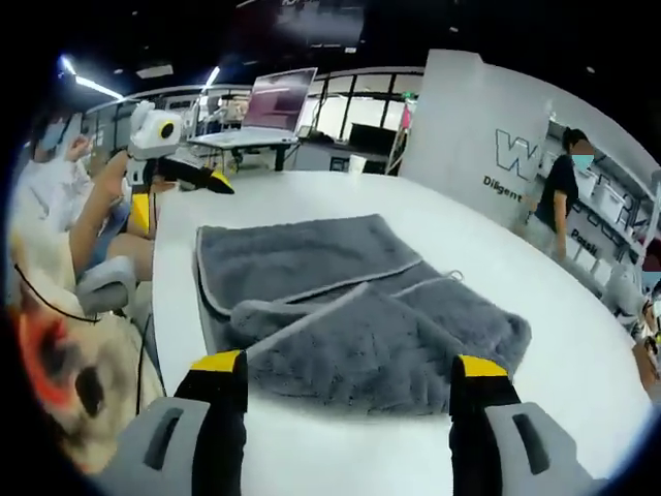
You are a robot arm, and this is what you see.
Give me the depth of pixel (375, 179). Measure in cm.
About 94.9 cm
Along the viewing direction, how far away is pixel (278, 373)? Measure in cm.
About 13.3 cm
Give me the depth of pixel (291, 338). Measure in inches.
About 5.9 in
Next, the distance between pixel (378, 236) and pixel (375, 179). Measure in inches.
About 26.0 in
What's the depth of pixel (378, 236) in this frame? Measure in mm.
About 378 mm
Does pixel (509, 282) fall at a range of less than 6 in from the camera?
No
